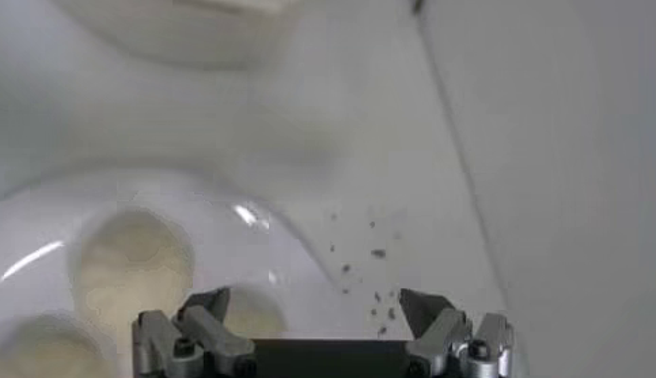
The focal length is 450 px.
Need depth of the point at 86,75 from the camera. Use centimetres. 35.3 cm
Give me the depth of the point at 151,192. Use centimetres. 32.5 cm
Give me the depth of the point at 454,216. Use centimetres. 49.9 cm
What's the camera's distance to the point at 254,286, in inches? 13.9 in
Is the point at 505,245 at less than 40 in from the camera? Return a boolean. true
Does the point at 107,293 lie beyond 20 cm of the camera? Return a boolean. true
